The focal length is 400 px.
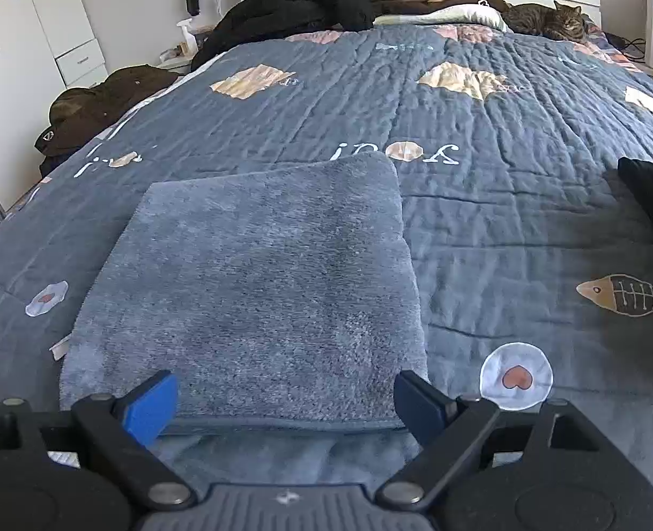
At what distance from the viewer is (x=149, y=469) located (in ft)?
0.192

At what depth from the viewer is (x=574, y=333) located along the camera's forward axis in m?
0.313

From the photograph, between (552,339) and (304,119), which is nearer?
(552,339)

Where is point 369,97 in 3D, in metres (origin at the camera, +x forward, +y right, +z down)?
(0.776, 0.095, -0.349)

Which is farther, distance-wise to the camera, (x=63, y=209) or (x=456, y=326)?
(x=63, y=209)

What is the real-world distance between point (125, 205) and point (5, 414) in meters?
0.590

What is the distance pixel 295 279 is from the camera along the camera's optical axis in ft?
1.092

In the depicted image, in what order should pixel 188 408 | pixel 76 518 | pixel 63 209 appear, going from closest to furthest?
pixel 76 518 < pixel 188 408 < pixel 63 209

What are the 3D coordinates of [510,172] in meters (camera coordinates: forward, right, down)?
(0.519, 0.266, -0.133)

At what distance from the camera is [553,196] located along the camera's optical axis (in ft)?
1.528

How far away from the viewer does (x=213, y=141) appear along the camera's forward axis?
699mm

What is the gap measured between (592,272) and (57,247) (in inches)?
28.77

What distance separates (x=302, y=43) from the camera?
3.934ft

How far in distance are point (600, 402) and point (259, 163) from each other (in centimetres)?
56.0

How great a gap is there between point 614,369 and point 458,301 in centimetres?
16.7

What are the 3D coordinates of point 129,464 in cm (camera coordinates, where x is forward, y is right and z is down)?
(5.8, -3.5, 3.6)

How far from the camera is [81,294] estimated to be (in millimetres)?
436

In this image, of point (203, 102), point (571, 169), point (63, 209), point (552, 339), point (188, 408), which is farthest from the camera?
point (203, 102)

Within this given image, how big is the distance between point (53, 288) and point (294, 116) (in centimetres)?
52.9

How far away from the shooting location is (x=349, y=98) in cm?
78.0

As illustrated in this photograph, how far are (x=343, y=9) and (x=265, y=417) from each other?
4.745 feet

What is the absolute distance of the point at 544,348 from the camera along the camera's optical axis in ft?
1.019

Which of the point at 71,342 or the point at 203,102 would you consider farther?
the point at 203,102
